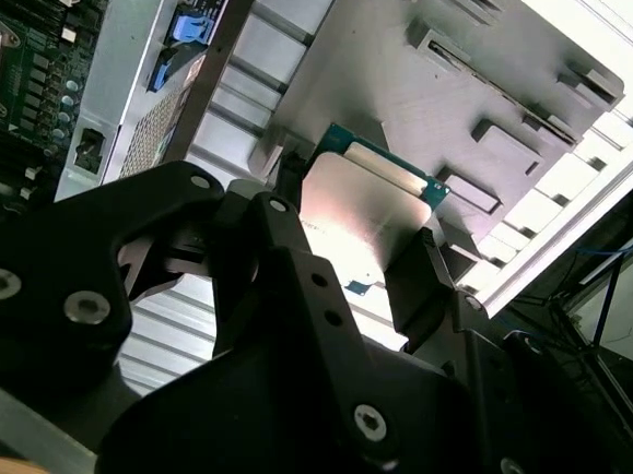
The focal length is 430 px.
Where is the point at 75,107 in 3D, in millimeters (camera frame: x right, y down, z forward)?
(-177, -95, 315)

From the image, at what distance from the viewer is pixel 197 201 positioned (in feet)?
0.344

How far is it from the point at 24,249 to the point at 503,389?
0.094 metres

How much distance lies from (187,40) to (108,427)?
17.0cm

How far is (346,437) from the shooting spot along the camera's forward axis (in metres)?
0.061

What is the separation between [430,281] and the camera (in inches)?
5.30

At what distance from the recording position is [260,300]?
93 mm

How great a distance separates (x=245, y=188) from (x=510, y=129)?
0.910 feet

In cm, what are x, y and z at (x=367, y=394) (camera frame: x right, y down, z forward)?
(0.8, 2.5, 6.9)

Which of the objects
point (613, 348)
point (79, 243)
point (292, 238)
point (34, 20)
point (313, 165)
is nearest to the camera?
point (79, 243)

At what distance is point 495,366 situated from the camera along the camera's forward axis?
0.096 m

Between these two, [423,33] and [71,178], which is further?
[423,33]

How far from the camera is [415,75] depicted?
1.043 ft

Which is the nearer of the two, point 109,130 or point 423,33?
point 109,130

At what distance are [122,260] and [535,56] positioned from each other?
1.063ft

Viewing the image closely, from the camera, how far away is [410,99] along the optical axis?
32.7 cm

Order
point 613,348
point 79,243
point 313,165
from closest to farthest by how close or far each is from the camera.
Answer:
1. point 79,243
2. point 313,165
3. point 613,348

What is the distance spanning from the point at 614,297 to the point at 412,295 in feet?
4.776

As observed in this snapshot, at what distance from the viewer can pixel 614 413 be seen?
1057mm

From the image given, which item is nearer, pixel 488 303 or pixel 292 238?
pixel 292 238

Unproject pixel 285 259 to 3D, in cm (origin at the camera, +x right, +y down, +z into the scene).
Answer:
(-0.6, 0.5, 9.2)

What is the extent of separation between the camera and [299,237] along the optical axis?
10.6 cm

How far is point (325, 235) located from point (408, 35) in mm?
214
